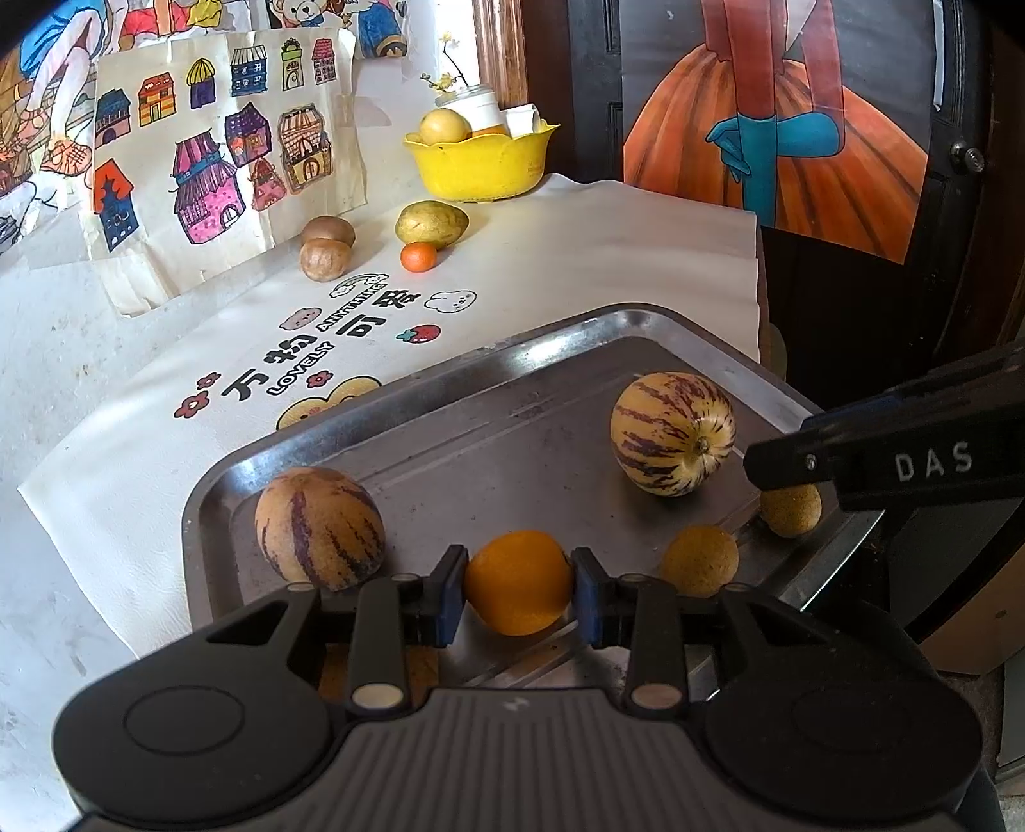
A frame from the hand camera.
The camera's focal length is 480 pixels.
In the frame, the yellow bowl @ <492, 166> relative to the poster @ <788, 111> is on the left.
Taking the yellow fruit @ <517, 582> as reference, the poster appears on the right side in the photo.
the on-screen vertical direction for getting the poster to the yellow fruit @ <517, 582> is down
The depth of the poster relative to the yellow fruit @ <517, 582>, from the camera's perspective: farther.
For the yellow bowl @ <492, 166> versus the yellow fruit @ <517, 582> in the camera frame, the vertical direction is up.
the yellow bowl @ <492, 166> is the destination; in depth from the camera, the yellow fruit @ <517, 582> goes farther
